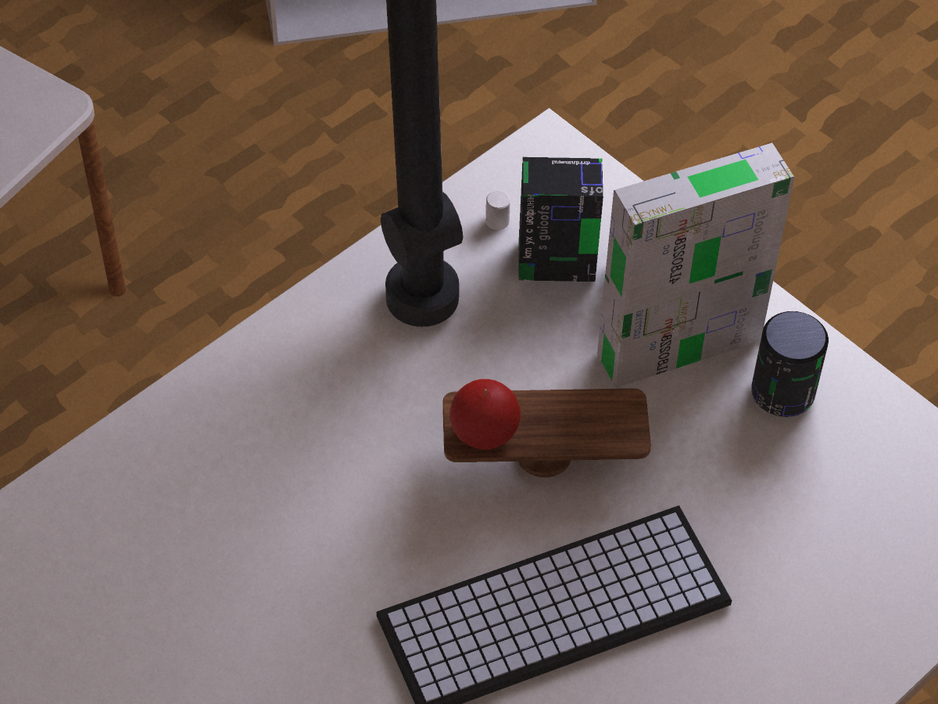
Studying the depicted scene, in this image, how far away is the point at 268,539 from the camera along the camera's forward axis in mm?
2301

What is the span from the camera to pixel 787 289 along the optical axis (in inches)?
143.31

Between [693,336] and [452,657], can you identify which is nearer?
[452,657]

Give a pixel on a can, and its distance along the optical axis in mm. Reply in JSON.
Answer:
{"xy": [789, 363], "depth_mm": 2321}

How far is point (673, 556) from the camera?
2.274 meters

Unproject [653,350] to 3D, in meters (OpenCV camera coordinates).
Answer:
(0.211, -0.002, 2.395)

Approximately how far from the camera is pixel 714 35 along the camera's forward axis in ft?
13.146

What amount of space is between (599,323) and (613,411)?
182mm

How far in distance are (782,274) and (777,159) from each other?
142.6 centimetres

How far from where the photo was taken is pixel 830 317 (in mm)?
3604

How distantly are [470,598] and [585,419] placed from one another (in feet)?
0.795

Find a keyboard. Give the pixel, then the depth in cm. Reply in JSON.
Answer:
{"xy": [552, 609], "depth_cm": 223.3}

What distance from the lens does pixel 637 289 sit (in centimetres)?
228.8

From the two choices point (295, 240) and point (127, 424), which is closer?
point (127, 424)

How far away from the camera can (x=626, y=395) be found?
2344 millimetres

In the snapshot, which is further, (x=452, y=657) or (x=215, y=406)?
(x=215, y=406)

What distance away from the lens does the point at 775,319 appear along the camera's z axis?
7.714ft

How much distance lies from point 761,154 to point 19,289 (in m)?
1.750

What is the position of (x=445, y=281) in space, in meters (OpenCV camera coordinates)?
(-0.027, -0.083, 2.474)
